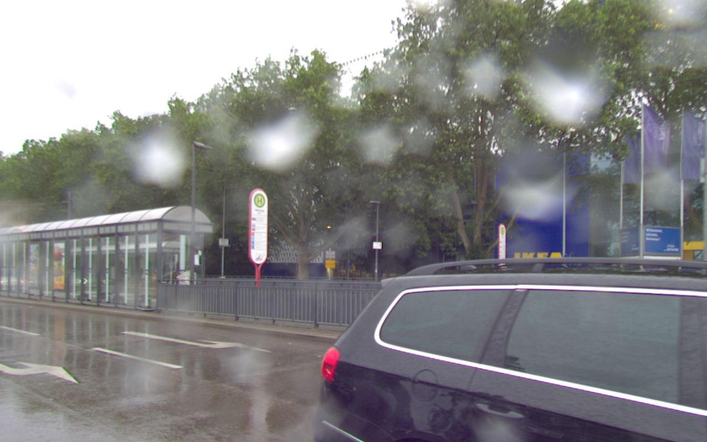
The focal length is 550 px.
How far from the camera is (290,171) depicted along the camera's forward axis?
154 feet

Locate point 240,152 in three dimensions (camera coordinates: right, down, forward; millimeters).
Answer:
(-8546, -5003, 42999)

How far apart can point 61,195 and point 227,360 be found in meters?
58.8

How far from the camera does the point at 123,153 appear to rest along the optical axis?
2237 inches

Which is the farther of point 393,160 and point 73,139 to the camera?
point 73,139

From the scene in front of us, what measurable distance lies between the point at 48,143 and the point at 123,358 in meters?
69.8

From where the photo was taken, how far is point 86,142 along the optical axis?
61.5 meters

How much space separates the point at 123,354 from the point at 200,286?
5179 mm

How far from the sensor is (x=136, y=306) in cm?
1707

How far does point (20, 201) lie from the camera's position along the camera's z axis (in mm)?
65459

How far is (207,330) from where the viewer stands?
1276 cm

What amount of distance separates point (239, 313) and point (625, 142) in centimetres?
2848

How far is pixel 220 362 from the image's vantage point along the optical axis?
13535 millimetres

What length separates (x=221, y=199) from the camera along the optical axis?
51802 mm

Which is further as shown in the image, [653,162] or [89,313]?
[653,162]

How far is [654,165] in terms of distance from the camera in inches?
1158

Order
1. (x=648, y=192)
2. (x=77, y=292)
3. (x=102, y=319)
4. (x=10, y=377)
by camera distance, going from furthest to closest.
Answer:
(x=648, y=192)
(x=77, y=292)
(x=102, y=319)
(x=10, y=377)

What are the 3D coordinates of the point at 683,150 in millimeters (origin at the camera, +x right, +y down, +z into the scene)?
(22296, -4573, 36832)

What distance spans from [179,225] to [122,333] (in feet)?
16.9

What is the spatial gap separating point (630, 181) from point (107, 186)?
46862 mm

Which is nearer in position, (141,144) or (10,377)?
(10,377)

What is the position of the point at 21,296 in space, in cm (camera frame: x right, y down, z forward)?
(-1438, 321, 2442)

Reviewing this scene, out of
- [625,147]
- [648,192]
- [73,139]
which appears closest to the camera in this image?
[625,147]
